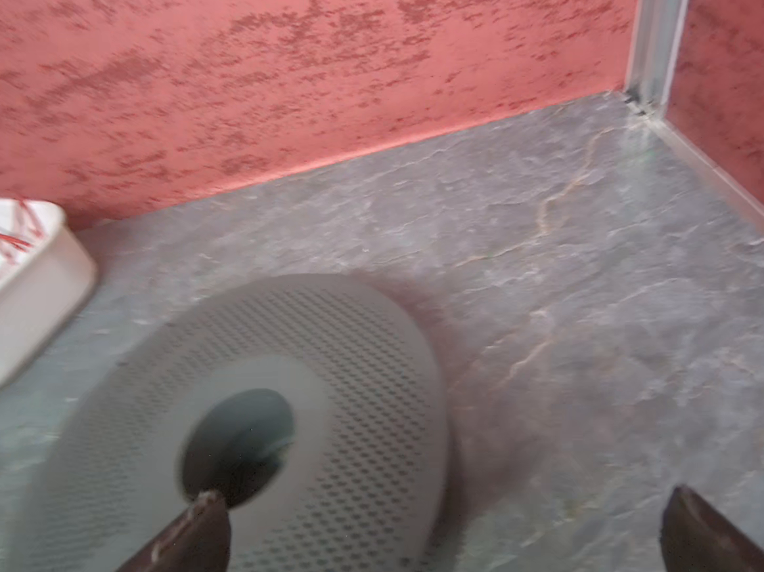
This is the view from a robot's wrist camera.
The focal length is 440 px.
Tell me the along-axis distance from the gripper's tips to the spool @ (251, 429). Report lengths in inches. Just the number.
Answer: 4.5
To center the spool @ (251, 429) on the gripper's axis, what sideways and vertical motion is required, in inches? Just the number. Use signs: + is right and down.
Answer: (-3.8, 3.6)
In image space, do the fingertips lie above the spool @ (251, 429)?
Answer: no
